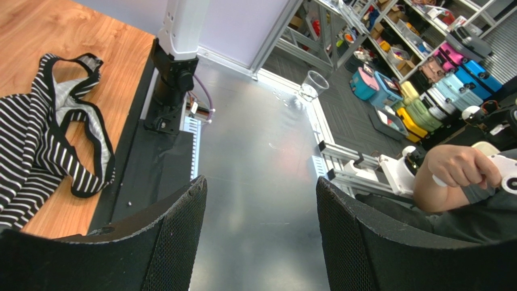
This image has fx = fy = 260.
Determine the axial distance between the fingertips and the striped fabric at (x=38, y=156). Measure in meters. Roughly is fine. Tell me briefly. Answer: 0.14 m or so.
is the striped fabric left of the jaws Answer: Yes.
